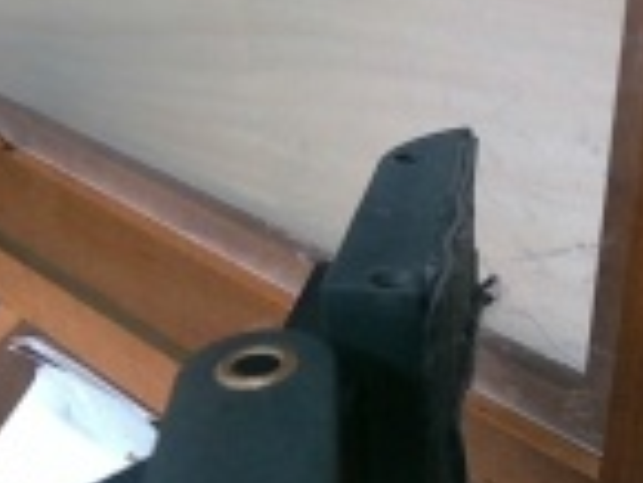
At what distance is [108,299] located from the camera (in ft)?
0.57

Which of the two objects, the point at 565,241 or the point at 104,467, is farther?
the point at 104,467

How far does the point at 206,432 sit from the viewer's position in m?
0.07

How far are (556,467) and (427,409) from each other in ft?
0.07

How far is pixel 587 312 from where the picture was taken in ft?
0.29

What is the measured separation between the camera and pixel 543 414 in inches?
3.61

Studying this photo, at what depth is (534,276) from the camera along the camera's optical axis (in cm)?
9.2

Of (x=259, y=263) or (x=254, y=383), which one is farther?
(x=259, y=263)

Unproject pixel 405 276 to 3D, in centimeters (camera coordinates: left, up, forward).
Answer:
(-0.6, -0.3, 7.3)

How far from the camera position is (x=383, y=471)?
0.08 metres

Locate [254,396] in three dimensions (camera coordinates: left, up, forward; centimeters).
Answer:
(0.4, -1.0, 6.8)

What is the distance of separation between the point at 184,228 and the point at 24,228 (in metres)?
0.05

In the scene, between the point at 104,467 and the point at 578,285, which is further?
the point at 104,467

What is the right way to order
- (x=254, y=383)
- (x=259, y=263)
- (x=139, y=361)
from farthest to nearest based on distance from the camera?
(x=139, y=361) > (x=259, y=263) > (x=254, y=383)

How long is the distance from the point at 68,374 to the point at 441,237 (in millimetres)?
106

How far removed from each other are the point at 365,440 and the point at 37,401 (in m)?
0.11

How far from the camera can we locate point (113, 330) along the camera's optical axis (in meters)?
0.17

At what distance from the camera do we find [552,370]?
91mm

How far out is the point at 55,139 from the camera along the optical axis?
186 mm

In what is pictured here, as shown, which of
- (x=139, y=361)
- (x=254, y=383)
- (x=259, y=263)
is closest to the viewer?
(x=254, y=383)

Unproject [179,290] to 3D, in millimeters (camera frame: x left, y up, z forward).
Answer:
(20, -7, 151)
